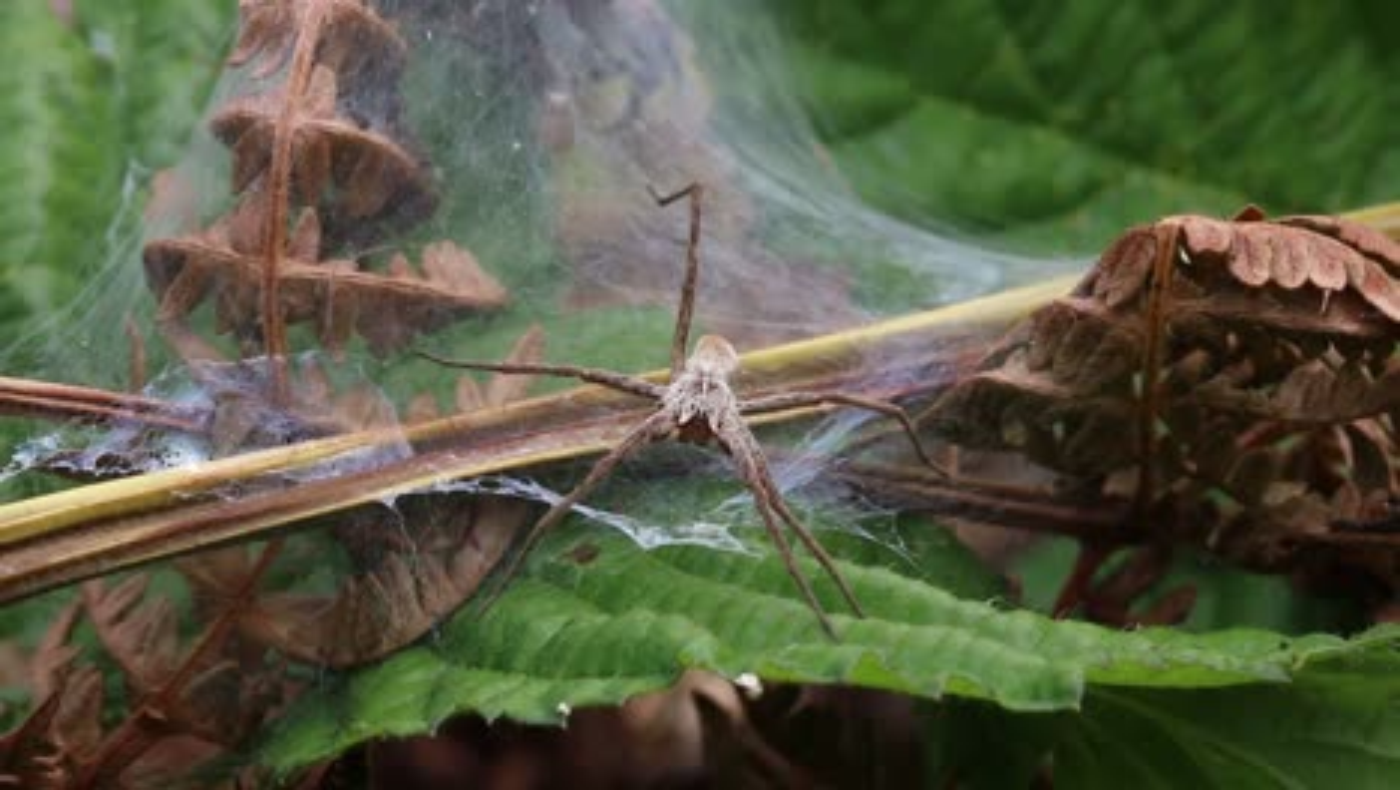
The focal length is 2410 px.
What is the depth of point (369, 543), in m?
0.202
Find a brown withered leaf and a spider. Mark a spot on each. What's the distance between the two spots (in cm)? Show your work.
Brown withered leaf: pixel (384, 552), depth ≈ 20.2 cm
Spider: pixel (701, 423), depth ≈ 21.0 cm
Gap in the image plane ≈ 2.9 cm
Depth gap = 21.0 - 20.2 = 0.8 cm
Straight-line distance = √(gap in the image plane² + depth gap²) = √(2.9² + 0.8²) = 3.0 cm
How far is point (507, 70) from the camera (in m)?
0.248
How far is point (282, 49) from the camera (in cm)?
21.4
